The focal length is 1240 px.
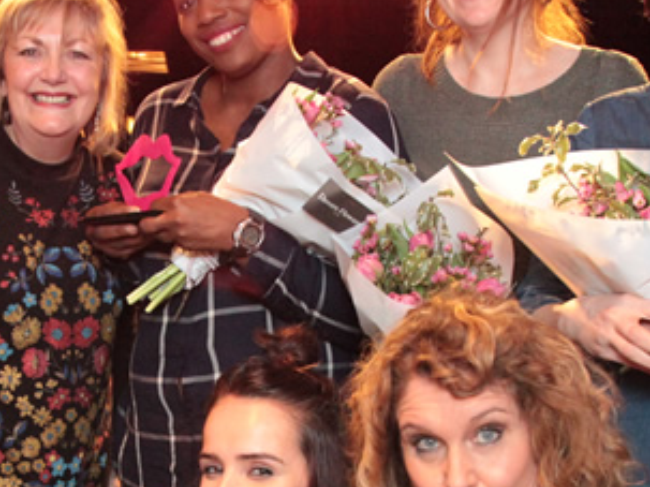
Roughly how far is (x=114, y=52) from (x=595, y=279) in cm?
103

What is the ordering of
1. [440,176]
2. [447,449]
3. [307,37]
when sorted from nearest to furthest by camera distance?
[447,449] < [440,176] < [307,37]

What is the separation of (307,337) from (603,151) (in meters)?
0.56

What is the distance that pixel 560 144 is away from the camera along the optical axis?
1.85 m

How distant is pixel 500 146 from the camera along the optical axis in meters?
2.29

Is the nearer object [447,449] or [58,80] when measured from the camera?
[447,449]

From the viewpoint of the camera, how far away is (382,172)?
7.12 ft

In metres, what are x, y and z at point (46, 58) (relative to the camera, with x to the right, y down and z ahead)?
(-0.50, -0.33, 2.22)

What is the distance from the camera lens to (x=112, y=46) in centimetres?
233

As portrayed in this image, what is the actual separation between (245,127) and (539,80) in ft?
1.78

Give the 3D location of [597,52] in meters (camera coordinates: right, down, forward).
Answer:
(0.50, -0.35, 2.40)

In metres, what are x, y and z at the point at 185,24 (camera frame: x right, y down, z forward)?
(-0.27, -0.42, 2.39)

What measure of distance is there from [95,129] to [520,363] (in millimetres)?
1035

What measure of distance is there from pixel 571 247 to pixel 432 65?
765mm

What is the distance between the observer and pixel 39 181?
2.24 meters

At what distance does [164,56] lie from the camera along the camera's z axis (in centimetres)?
834

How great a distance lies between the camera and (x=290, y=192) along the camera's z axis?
2.14 meters

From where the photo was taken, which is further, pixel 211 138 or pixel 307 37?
pixel 307 37

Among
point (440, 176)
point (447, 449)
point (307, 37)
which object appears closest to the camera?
point (447, 449)

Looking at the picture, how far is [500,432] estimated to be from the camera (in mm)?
1703

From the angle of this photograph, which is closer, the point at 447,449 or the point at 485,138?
the point at 447,449

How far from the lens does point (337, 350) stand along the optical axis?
230 cm

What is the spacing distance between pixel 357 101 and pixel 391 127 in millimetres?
82
